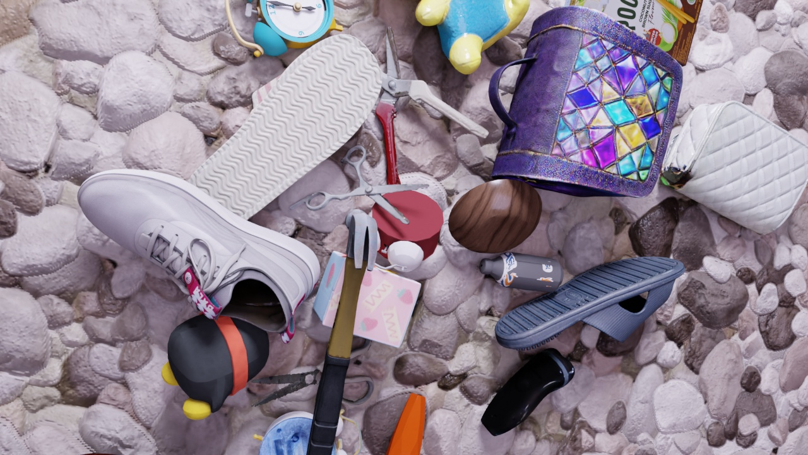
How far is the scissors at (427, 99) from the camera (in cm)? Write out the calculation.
Edge pixels: (386, 29), (487, 136)
Real span across the view ≈ 17.9 cm
Span in the image = √((487 − 386)² + (136 − 29)²) = 147 px
Focal length ≈ 580 px
Distance from the camera = focal length × real span / span in the image = 580 × 17.9 / 147 = 70.6 cm
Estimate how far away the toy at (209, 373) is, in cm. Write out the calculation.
Edge pixels: (162, 367), (263, 367)
Real span across the view ≈ 11.1 cm
Span in the image = 263 − 162 = 101 px
Distance from the camera = focal length × real span / span in the image = 580 × 11.1 / 101 = 63.7 cm
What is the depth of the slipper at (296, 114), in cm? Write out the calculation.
Edge pixels: (217, 201), (369, 49)
Real span across the view ≈ 24.6 cm
Span in the image = √((369 − 217)² + (201 − 49)²) = 215 px
Distance from the camera = focal length × real span / span in the image = 580 × 24.6 / 215 = 66.4 cm
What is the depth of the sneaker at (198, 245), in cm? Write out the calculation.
Edge pixels: (79, 187), (299, 303)
Real span across the view ≈ 25.7 cm
Span in the image = √((299 − 79)² + (303 − 187)²) = 249 px
Distance from the camera = focal length × real span / span in the image = 580 × 25.7 / 249 = 59.9 cm
